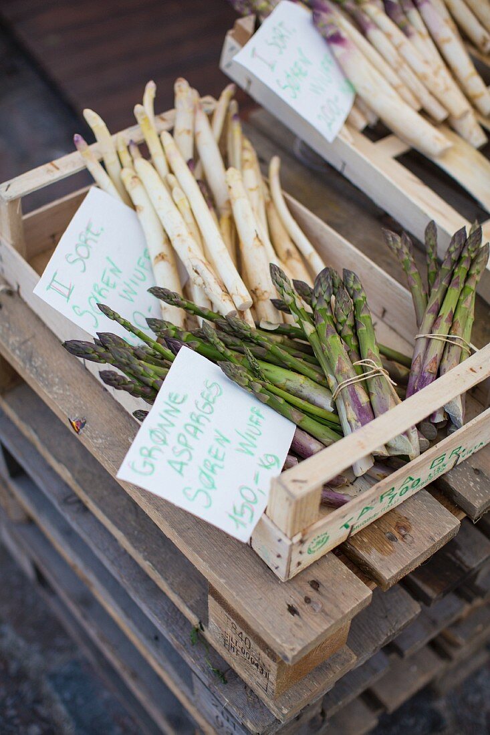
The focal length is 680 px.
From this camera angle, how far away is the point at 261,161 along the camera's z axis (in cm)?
300

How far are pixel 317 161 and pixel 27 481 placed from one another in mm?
1968

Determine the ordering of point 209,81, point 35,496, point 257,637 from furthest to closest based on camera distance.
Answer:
1. point 209,81
2. point 35,496
3. point 257,637

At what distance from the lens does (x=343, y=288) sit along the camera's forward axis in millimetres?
1974

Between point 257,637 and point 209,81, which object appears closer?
point 257,637

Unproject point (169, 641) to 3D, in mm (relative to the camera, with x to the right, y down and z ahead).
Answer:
(-264, 958, 2381)

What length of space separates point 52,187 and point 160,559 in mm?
3089

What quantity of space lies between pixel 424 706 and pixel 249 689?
1.66 m

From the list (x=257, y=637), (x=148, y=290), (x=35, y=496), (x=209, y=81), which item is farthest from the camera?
(x=209, y=81)

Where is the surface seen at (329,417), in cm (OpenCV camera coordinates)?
(23, 14, 184)

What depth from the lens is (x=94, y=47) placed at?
470cm

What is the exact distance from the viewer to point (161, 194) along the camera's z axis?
2.26 metres

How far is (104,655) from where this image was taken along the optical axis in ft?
10.4

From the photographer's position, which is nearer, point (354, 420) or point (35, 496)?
point (354, 420)

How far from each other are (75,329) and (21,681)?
203 cm

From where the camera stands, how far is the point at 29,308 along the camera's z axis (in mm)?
2371

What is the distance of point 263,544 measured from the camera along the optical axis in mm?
1626

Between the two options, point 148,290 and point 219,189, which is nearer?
point 148,290

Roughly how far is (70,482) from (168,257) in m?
0.85

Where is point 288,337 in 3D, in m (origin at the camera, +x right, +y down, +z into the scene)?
(0.13, -0.09, 2.09)

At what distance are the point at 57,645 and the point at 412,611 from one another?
195cm

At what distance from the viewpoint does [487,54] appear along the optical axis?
117 inches

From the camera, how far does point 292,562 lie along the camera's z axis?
1.60 meters
